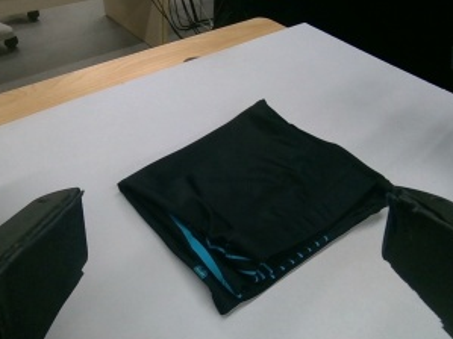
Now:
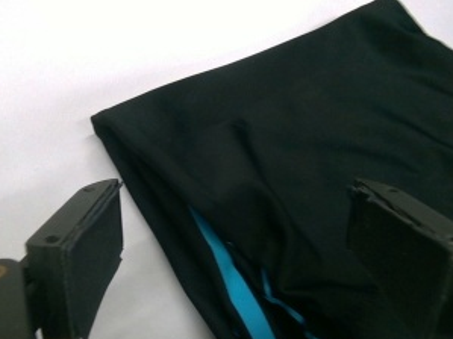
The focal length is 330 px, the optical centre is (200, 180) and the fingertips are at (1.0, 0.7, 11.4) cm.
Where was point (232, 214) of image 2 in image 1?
[187, 212]
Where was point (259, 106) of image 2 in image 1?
[200, 165]
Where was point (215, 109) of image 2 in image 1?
[178, 170]
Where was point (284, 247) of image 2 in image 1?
[209, 221]
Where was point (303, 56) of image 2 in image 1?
[221, 138]
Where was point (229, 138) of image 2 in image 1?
[185, 182]
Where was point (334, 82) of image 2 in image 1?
[237, 148]
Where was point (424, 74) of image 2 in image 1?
[280, 137]
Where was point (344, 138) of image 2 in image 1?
[242, 174]
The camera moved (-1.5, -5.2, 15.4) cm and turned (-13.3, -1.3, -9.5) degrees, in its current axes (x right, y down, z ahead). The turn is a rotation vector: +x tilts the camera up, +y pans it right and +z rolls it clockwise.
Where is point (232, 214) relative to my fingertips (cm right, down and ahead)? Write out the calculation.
Same point in image 1: (187, 212)
Lens distortion: small
Without the rotation = (187, 212) rotated by (13.3, 1.3, 9.5) degrees = (196, 133)
Disparity in y = 133 − 214 = -81 px
Pixels from centre = 133 − 180 = -47 px
Depth = (focal length × move down − pixels from centre × move ahead) ÷ disparity = (330 × (-5.2) − (-47) × 15.4) ÷ (-81) = (-1716 − (-723.8)) ÷ (-81) = -992.2 ÷ (-81) = 12.2 cm
Right of the camera = (x − centre x) × depth ÷ focal length = (232 − 200) × 12.2 ÷ 330 = 1.2 cm
Down from the camera = (y − centre y) × depth ÷ focal length = (214 − 180) × 12.2 ÷ 330 = 1.3 cm
From the fingertips = (right, down, depth) − fingertips = (1.2, 1.3, 12.2) − (1.0, 0.7, 11.4) = (0.2, 0.6, 0.8) cm
Between the fingers? maybe
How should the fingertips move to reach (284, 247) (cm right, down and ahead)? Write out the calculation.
Same point in image 1: (209, 221)
Lens distortion: small
Without the rotation = (209, 221) rotated by (13.3, 1.3, 9.5) degrees = (216, 146)
Disparity in y = 146 − 247 = -101 px
Pixels from centre = 146 − 180 = -34 px
Depth = (focal length × move down − pixels from centre × move ahead) ÷ disparity = (330 × (-5.2) − (-34) × 15.4) ÷ (-101) = (-1716 − (-523.6)) ÷ (-101) = -1192.4 ÷ (-101) = 11.8 cm
Right of the camera = (x − centre x) × depth ÷ focal length = (284 − 200) × 11.8 ÷ 330 = 3.0 cm
Down from the camera = (y − centre y) × depth ÷ focal length = (247 − 180) × 11.8 ÷ 330 = 2.4 cm
From the fingertips = (right, down, depth) − fingertips = (3.0, 2.4, 11.8) − (1.0, 0.7, 11.4) = (2.0, 1.7, 0.4) cm
Between the fingers? maybe
